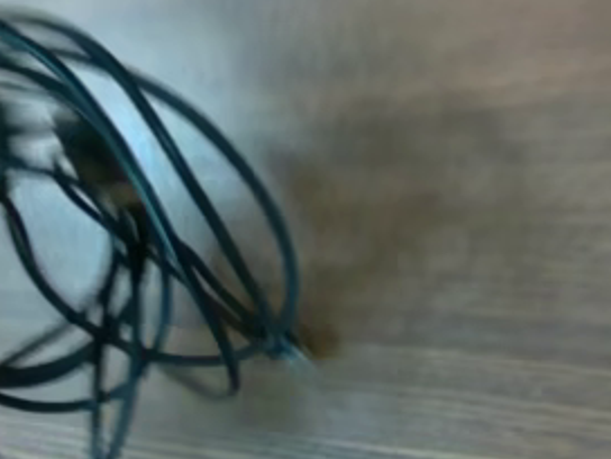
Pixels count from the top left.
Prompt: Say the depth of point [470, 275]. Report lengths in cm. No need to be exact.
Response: 25 cm

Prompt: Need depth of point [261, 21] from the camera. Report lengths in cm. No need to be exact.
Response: 29 cm

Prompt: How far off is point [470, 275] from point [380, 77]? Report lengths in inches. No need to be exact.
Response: 3 in

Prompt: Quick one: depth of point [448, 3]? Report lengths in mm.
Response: 259 mm

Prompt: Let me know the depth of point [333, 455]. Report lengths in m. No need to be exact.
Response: 0.26 m

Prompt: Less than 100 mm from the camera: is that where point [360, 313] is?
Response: No

